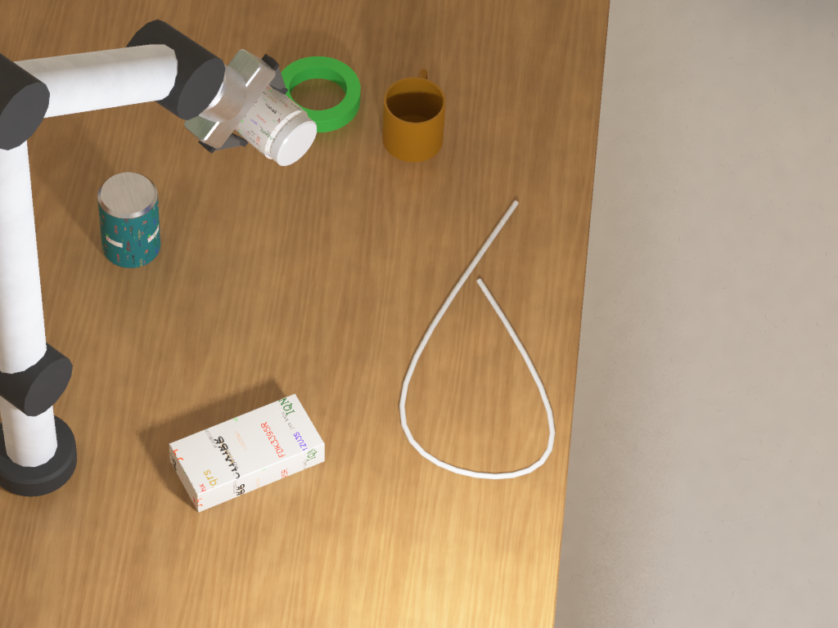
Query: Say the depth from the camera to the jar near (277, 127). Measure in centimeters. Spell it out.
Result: Three hundred forty-four centimetres
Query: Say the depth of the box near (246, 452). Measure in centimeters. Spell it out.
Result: Three hundred forty-six centimetres
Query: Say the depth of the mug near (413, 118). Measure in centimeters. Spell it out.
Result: Three hundred eighty-two centimetres
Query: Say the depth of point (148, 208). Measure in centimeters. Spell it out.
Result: Three hundred fifty-eight centimetres
